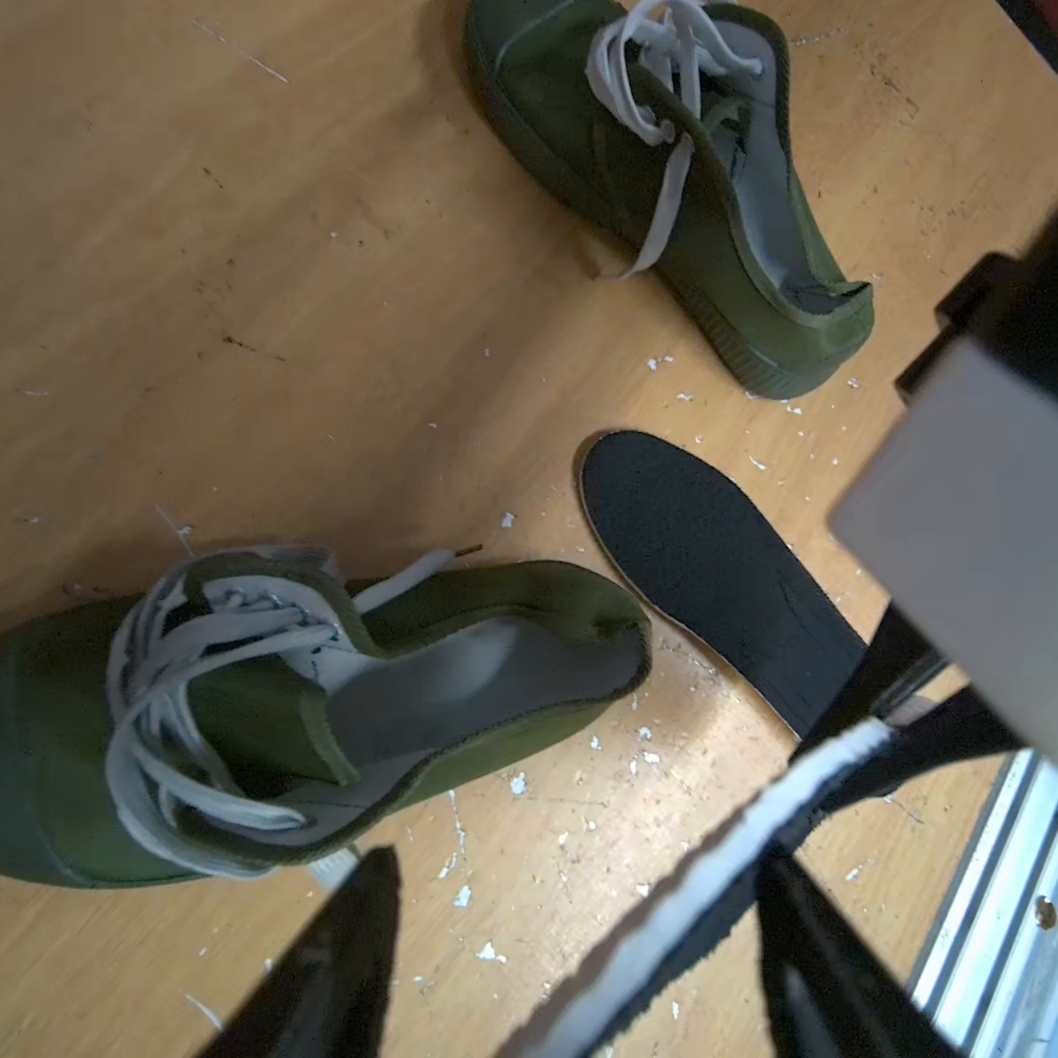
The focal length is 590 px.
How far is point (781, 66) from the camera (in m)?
0.271
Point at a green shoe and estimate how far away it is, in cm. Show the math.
Location: (200, 729)
Edges: (217, 553), (332, 855)
Span in pixels = √((332 - 217)² + (855 - 553)²) = 323 px
Physical span ≈ 9.4 cm
Distance = focal length · physical span / span in pixels = 590 · 9.4 / 323 = 17.2 cm
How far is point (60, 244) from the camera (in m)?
0.259
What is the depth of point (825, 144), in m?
0.395
